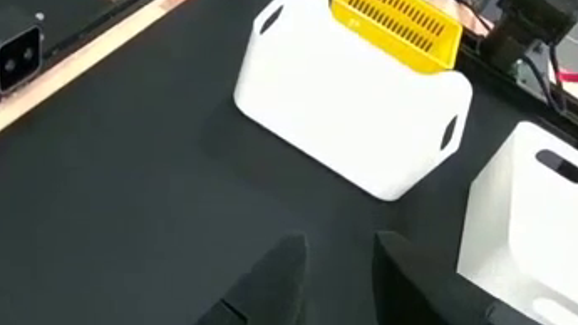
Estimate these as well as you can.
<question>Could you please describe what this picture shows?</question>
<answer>The picture shows a dark work surface with white plastic bins and a yellow slotted basket near the top, with dark gripper fingers visible at the bottom edge.</answer>
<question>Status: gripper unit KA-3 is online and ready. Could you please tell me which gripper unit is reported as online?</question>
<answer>The gripper unit reported as online is KA-3.</answer>
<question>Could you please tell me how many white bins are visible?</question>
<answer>There are two white bins visible.</answer>
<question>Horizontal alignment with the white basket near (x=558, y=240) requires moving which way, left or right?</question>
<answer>Right.</answer>
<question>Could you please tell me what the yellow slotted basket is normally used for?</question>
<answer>It is normally used for holding and organising small items.</answer>
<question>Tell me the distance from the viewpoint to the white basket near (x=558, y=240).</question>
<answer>44.9 centimeters.</answer>
